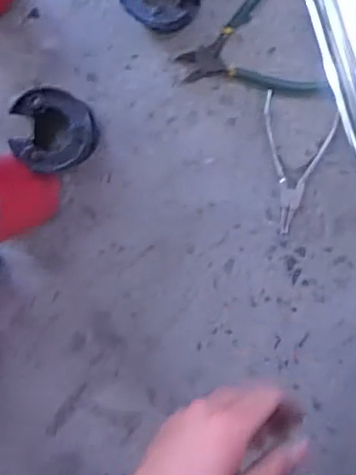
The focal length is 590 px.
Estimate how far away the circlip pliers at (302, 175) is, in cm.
57.4
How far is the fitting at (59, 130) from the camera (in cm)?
54.9
